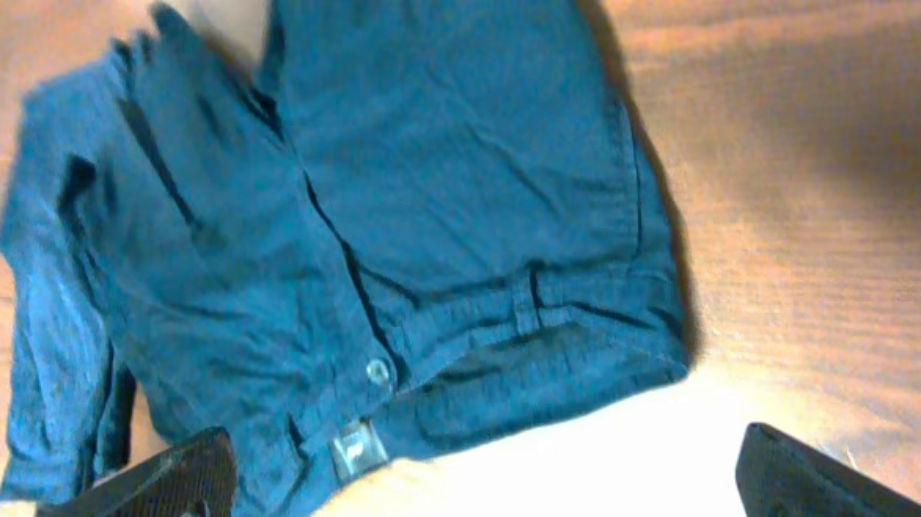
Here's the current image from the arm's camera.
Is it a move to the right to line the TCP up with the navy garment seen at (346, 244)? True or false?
False

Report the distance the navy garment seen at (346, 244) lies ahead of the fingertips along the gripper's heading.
Roughly 26.4 cm

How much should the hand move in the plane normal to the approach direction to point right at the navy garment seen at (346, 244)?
Left: 9.7 cm; down: 5.5 cm

